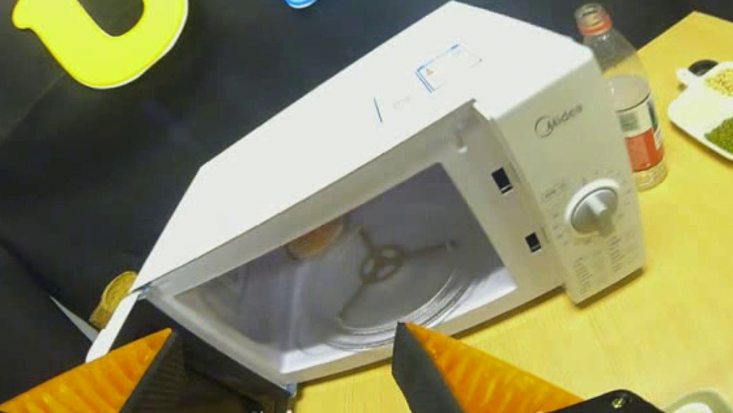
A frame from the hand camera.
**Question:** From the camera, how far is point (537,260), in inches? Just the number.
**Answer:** 13.1

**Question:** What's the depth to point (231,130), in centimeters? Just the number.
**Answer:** 66.1

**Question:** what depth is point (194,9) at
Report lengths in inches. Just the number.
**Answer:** 21.8

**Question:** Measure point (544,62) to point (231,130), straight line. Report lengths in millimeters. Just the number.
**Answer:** 555

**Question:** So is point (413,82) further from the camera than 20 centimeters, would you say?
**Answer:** Yes

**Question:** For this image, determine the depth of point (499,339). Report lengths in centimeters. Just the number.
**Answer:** 37.0

